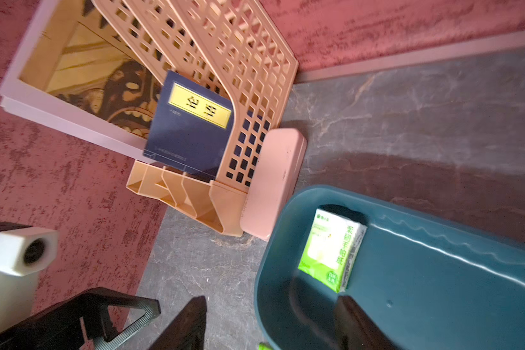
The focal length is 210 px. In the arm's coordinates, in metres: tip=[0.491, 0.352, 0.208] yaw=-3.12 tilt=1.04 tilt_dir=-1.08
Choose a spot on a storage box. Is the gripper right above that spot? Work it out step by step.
Storage box: at (462, 298)
Where the gripper would land: (373, 299)
Gap right in the picture ≈ 0.072 m
Gap up in the picture ≈ 0.002 m
Picture right, in the arm's axes = (cos(yaw), sin(yaw)) = (cos(-3.12), sin(-3.12)) = (-1.000, -0.022)
Picture up, in the arm's axes = (-sin(yaw), cos(yaw)) = (0.022, -1.000)
Move = gap right * picture right + gap up * picture up = 0.072 * (-1.000, -0.022) + 0.002 * (0.022, -1.000) = (-0.072, -0.004) m
New position = tip + move = (0.491, 0.352) + (-0.072, -0.004) = (0.419, 0.348) m
Length of the move = sqrt((-0.072)^2 + (-0.004)^2) = 0.072 m
Lined up (within 0.02 m)? 0.072 >= 0.02, so no
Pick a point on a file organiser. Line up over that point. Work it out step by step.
File organiser: at (231, 50)
Where the gripper would land: (373, 299)
Gap right in the picture ≈ -0.104 m
Gap up in the picture ≈ 0.297 m
Picture right, in the arm's axes = (cos(yaw), sin(yaw)) = (cos(-3.12), sin(-3.12)) = (-1.000, -0.022)
Picture up, in the arm's axes = (-sin(yaw), cos(yaw)) = (0.022, -1.000)
Move = gap right * picture right + gap up * picture up = -0.104 * (-1.000, -0.022) + 0.297 * (0.022, -1.000) = (0.111, -0.295) m
New position = tip + move = (0.491, 0.352) + (0.111, -0.295) = (0.602, 0.057) m
Length of the move = sqrt(0.111^2 + (-0.295)^2) = 0.315 m
Already lined up (within 0.02 m)? 0.315 >= 0.02, so no
